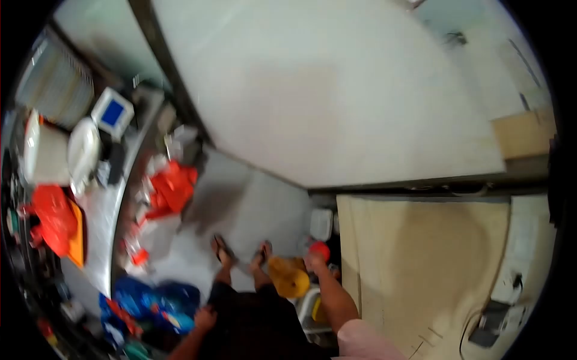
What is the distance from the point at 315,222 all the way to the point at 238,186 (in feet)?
1.898

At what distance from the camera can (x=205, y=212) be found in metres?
1.242

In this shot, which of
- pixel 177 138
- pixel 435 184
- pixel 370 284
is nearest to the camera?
pixel 435 184

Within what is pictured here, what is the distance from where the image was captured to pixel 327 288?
0.495 metres

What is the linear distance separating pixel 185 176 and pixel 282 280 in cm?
90.9

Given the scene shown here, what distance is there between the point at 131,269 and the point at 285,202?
3.656 ft

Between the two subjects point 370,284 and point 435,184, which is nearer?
point 435,184

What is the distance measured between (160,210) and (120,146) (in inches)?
12.47

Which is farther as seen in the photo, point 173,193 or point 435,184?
point 173,193

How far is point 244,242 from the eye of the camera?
1.250 m

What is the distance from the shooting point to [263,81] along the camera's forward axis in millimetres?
856

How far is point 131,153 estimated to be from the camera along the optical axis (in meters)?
0.431

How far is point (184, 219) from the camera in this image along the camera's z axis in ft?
3.891

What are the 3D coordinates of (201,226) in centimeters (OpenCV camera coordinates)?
(-58.0, 33.0, 123.5)

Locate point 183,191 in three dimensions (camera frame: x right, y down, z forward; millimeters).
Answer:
(-429, 45, 738)

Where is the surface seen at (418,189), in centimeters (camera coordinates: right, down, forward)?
(39.8, 2.3, 42.5)

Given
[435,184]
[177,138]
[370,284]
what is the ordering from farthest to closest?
[177,138]
[370,284]
[435,184]

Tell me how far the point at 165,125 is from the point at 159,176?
198mm

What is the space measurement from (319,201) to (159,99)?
1.268 metres

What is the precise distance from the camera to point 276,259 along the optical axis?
1.277 meters

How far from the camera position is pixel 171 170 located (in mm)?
637

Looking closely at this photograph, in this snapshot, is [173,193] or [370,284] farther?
[173,193]

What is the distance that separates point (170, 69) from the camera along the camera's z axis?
33.1 centimetres
